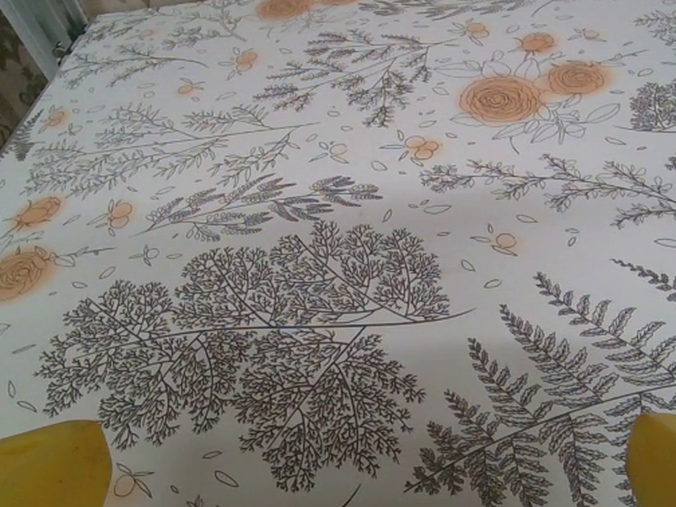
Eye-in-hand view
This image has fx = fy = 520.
<question>Is it the spot at (586, 69) or the spot at (55, 121) that's closer to the camera?</question>
<answer>the spot at (586, 69)</answer>
<question>Distance of the spot at (566, 415) from the lens?</question>
<answer>16 centimeters</answer>
<question>Estimate the distance between the camera and the spot at (632, 20).</question>
<answer>29 centimeters</answer>
<question>Given the spot at (574, 299) and the spot at (205, 181), return the one farther from the camera.</question>
<answer>the spot at (205, 181)</answer>
